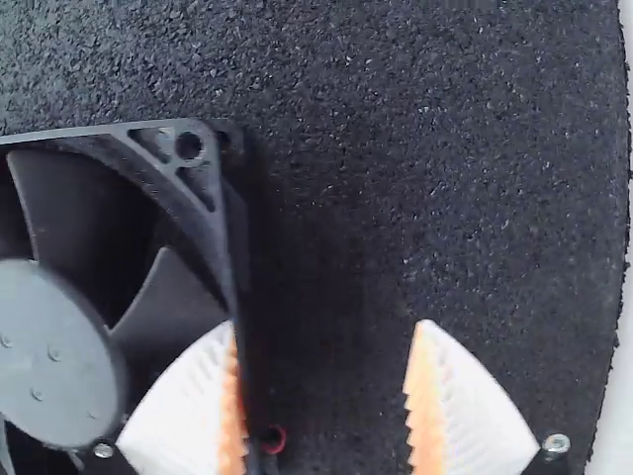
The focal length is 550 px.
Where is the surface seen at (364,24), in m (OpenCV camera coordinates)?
(0.009, -0.050, 0.111)

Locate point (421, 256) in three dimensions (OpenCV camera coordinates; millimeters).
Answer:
(22, 2, 124)

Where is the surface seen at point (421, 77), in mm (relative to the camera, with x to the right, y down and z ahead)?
(22, -38, 114)

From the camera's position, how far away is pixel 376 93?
11.5 cm

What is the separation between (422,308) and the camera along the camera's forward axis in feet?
0.42

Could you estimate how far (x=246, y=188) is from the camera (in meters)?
0.12

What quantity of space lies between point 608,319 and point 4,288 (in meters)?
0.15

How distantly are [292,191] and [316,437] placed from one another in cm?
6.5

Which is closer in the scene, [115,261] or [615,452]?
[115,261]

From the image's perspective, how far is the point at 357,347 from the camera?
0.13 metres

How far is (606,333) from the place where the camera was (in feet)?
0.42

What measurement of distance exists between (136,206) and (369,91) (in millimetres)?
57

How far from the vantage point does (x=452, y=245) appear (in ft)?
0.40

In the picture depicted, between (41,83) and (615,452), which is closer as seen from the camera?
(41,83)

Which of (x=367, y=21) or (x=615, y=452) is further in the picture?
(x=615, y=452)

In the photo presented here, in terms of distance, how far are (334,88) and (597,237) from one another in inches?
2.92

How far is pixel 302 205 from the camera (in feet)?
0.40

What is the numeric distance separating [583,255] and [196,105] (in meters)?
0.10

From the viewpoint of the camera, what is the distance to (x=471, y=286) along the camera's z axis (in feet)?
0.41

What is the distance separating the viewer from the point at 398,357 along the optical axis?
0.13 m

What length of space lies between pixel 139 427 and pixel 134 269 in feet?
0.12
